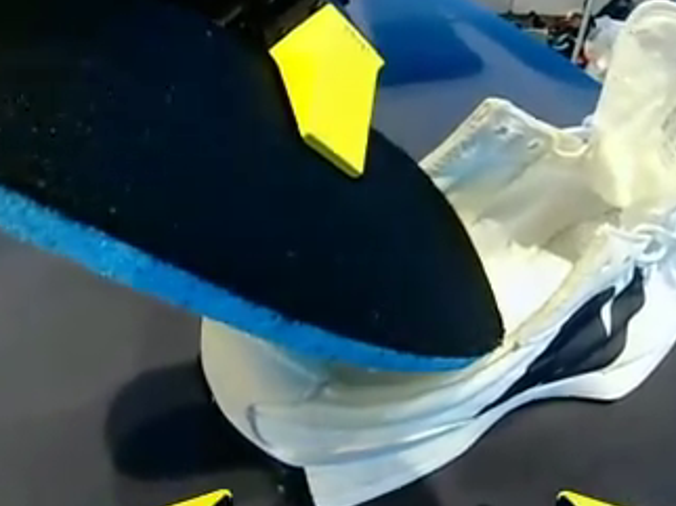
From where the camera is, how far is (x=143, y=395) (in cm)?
21.3

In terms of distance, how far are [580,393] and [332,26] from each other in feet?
0.620

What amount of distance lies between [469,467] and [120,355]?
7.76 inches

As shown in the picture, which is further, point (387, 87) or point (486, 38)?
point (486, 38)

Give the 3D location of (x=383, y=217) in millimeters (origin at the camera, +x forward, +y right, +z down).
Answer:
(100, 10, -8)

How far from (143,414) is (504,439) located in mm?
183

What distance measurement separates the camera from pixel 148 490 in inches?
7.10

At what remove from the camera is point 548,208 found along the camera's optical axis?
0.620ft

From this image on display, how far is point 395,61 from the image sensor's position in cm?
41.6

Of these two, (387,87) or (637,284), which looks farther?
(387,87)

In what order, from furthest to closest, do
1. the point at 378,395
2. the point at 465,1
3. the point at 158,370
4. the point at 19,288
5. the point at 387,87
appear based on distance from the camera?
1. the point at 465,1
2. the point at 387,87
3. the point at 19,288
4. the point at 158,370
5. the point at 378,395

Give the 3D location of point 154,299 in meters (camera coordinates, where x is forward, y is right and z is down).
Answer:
(0.253, -0.112, 0.024)

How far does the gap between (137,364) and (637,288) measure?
0.253 m

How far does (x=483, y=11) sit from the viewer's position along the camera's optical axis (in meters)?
0.518

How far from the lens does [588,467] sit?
16.8 cm

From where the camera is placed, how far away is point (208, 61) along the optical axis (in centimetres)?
8.0

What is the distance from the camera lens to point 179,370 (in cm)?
22.1

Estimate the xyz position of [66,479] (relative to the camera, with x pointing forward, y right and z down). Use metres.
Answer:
(0.184, -0.153, 0.112)

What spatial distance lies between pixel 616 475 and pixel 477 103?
1.013ft

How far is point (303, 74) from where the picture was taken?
0.100 m

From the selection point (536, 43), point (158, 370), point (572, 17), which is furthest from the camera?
point (572, 17)

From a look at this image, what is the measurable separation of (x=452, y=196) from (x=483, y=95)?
244 mm

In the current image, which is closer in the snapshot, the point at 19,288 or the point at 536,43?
the point at 19,288
